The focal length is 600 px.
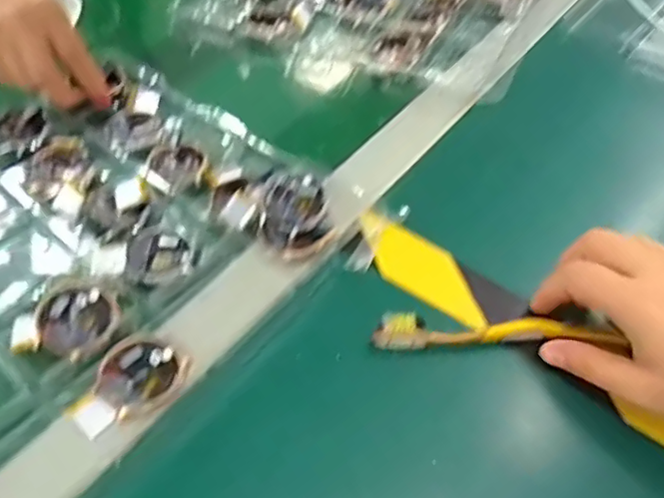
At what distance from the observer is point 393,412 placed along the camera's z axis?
35.4 centimetres

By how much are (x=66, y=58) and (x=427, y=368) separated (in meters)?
0.35

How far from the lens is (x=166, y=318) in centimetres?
34.9

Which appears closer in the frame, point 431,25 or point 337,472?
point 337,472

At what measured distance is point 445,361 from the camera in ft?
1.17

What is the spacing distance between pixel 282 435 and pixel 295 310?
73 millimetres

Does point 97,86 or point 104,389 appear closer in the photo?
point 104,389

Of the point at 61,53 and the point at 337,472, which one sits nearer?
the point at 337,472

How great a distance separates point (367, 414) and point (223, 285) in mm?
116

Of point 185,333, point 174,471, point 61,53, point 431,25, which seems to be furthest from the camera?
point 431,25

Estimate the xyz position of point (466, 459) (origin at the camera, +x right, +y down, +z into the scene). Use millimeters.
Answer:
(77, 121, 344)

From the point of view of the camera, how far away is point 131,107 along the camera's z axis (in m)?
0.48

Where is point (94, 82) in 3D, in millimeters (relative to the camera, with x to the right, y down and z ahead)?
(-185, -130, 473)

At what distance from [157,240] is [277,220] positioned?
3.14 inches

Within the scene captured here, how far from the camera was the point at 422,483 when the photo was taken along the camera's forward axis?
34.1cm

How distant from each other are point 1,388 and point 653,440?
356 mm

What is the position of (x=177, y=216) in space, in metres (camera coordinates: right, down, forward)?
(-0.109, -0.023, 0.427)

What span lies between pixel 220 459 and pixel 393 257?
0.526ft

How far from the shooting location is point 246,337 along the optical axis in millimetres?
350

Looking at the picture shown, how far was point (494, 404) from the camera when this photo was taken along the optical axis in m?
0.35

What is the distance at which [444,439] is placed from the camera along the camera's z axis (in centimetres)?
34.9

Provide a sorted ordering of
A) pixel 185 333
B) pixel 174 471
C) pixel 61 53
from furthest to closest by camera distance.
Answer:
pixel 61 53 → pixel 185 333 → pixel 174 471

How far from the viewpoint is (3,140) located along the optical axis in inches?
17.29
